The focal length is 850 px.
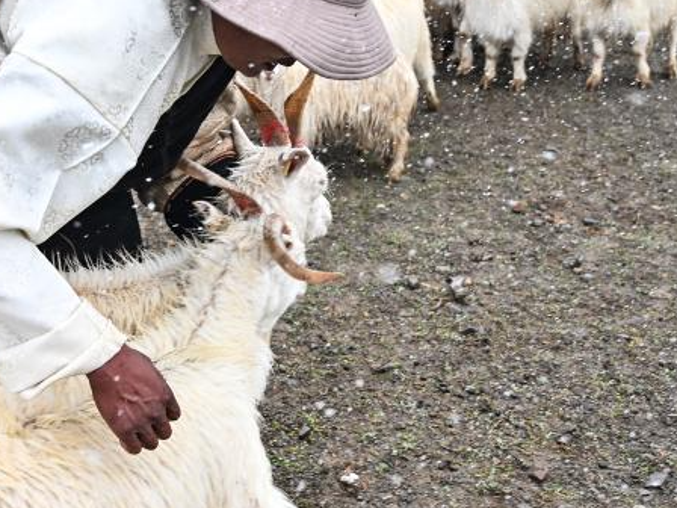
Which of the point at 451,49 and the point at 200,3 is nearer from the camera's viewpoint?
the point at 200,3

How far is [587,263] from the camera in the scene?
4.39 m

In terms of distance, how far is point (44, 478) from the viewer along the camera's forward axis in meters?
1.61

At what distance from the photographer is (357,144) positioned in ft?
17.6

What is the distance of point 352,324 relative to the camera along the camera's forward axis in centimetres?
382

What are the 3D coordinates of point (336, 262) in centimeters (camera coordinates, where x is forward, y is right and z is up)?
(434, -3, -4)

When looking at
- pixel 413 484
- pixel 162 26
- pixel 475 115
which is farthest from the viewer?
pixel 475 115

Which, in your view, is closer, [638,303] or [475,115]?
[638,303]

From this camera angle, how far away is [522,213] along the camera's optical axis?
4895 millimetres

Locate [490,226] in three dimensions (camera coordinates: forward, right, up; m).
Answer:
(4.75, 0.78, 0.16)

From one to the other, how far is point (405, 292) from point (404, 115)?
152 centimetres

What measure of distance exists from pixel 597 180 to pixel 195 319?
3772 mm

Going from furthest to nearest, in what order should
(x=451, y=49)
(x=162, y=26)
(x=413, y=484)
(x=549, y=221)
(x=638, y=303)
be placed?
(x=451, y=49) > (x=549, y=221) > (x=638, y=303) > (x=413, y=484) > (x=162, y=26)

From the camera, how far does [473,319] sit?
389 centimetres

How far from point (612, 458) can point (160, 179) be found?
1877 mm

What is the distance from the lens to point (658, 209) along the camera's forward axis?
16.2 feet

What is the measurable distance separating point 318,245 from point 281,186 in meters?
2.18

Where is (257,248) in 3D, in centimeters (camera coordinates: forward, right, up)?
(220, -21, 1)

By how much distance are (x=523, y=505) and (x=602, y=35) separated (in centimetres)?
487

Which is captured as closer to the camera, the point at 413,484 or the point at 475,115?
the point at 413,484

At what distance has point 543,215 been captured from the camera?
16.0 ft

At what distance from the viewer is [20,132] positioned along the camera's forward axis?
1177 mm

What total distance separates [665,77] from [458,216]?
10.2 feet
